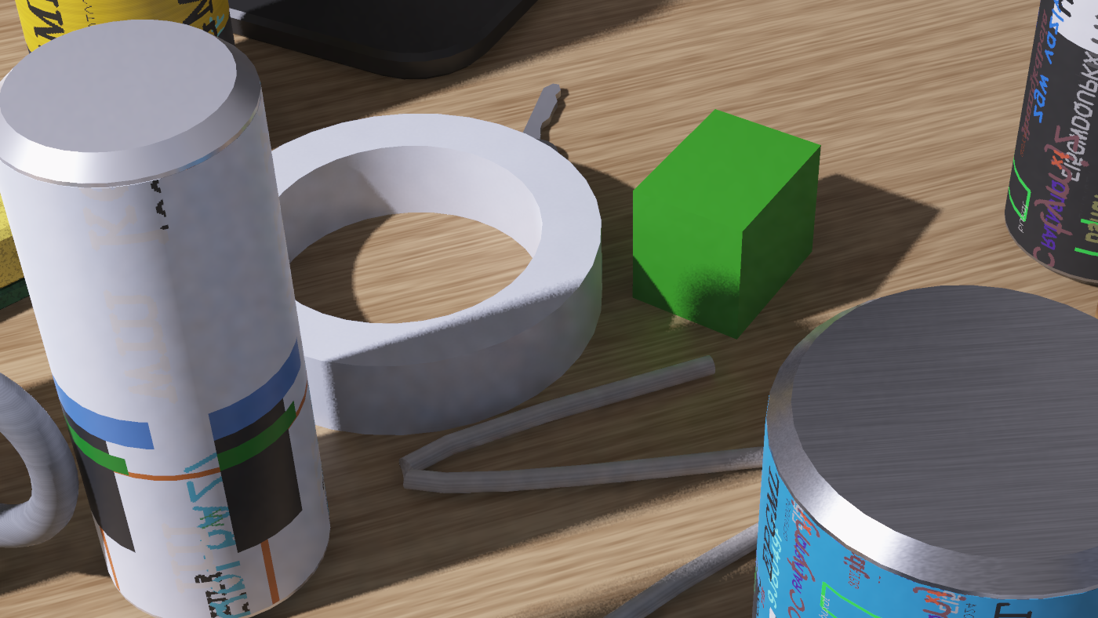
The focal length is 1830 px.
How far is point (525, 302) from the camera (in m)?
0.47
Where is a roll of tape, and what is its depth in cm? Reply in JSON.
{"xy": [474, 341], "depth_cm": 45.6}
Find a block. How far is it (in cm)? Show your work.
Location: (725, 222)
Opposite edges: (688, 319), (755, 123)
Size in the image = sqrt((755 - 688)^2 + (319 - 123)^2) = 207 px
Actual size: about 5.7 cm
Depth = focal length * actual size / size in the image = 1830 * 5.7 / 207 = 50.4 cm
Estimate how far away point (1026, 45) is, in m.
0.59
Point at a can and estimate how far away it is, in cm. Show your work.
Location: (168, 311)
Opposite edges: (43, 341), (294, 301)
Size in the image = sqrt((294 - 43)^2 + (341 - 301)^2) = 254 px
Actual size: about 5.1 cm
Depth = focal length * actual size / size in the image = 1830 * 5.1 / 254 = 36.7 cm
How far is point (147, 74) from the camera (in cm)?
35.2
